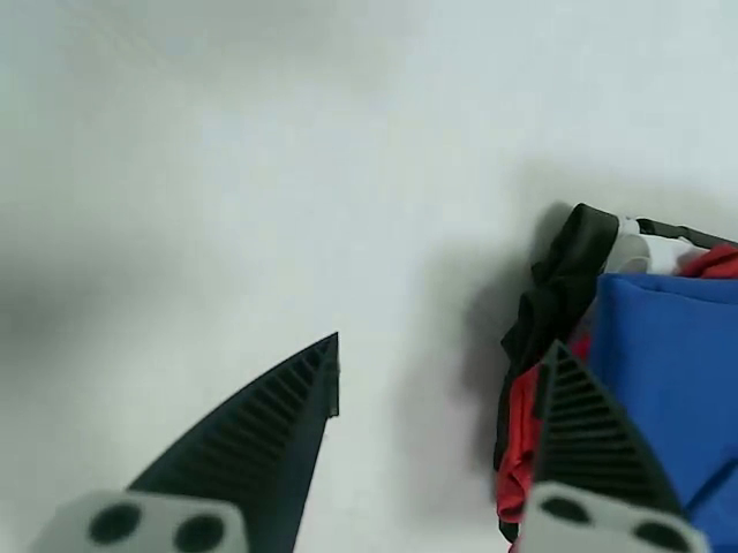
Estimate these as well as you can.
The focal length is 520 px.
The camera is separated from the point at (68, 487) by 245 mm.
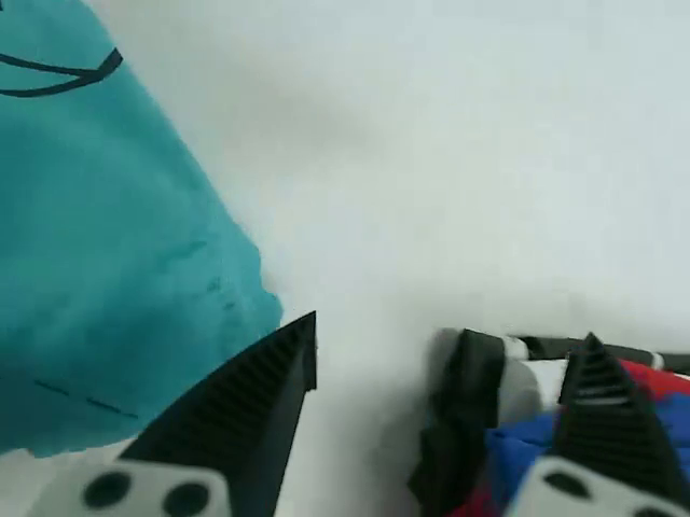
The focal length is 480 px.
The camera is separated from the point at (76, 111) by 191 mm.
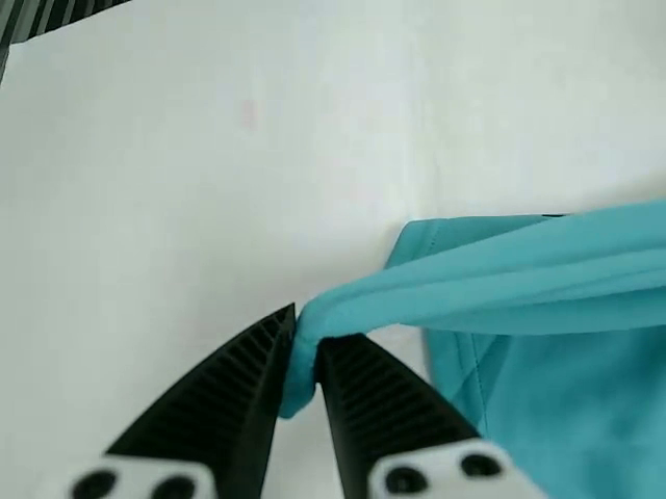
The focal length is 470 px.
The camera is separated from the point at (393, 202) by 257 mm.
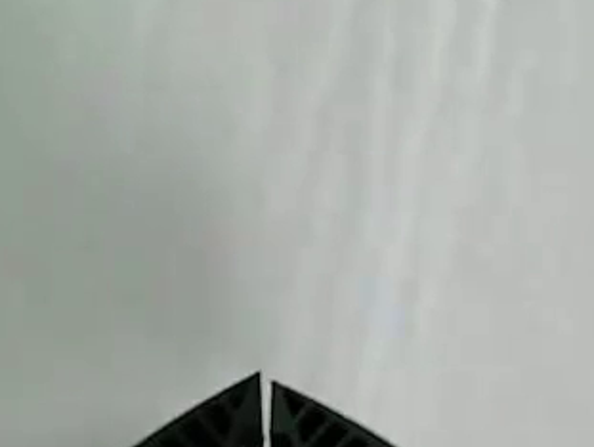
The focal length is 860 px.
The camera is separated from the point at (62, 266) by 177 mm.
